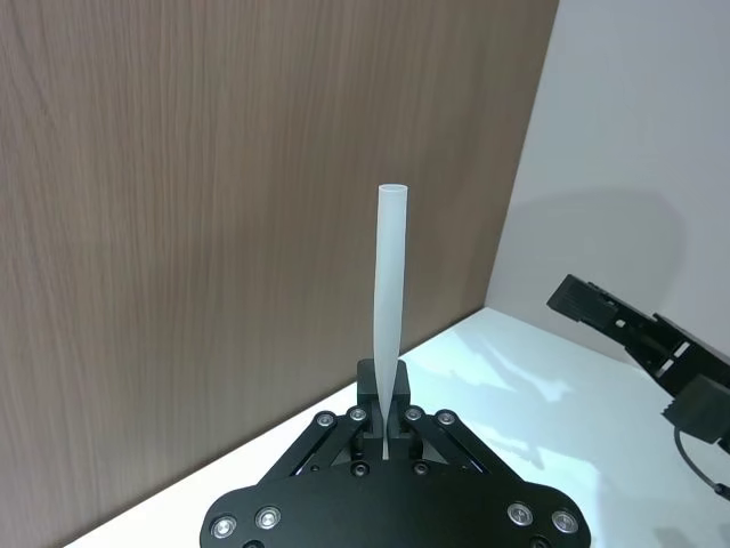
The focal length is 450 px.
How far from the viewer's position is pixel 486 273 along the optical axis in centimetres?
79.5

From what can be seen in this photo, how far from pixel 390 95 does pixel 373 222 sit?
128 mm

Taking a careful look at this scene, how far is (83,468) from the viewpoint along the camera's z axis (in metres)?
0.32

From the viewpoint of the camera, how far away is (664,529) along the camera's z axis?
42.4 cm

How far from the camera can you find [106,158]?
260mm

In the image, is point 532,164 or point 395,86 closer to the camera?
point 395,86

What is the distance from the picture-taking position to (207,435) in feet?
1.33

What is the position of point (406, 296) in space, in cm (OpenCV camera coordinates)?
(5.7, 2.6, 59.8)

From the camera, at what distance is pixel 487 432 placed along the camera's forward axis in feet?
1.69

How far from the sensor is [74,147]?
0.804 ft

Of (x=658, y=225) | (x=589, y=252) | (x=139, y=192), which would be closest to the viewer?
(x=139, y=192)

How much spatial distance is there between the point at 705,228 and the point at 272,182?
577mm

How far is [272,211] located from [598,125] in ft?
1.71

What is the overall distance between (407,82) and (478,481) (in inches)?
15.85

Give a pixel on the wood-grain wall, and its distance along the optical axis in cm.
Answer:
(227,206), 33.6 cm

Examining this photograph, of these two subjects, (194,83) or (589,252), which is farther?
(589,252)

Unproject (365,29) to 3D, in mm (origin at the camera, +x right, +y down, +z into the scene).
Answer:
(1, -210, 379)

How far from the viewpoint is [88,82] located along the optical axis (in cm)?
23.9
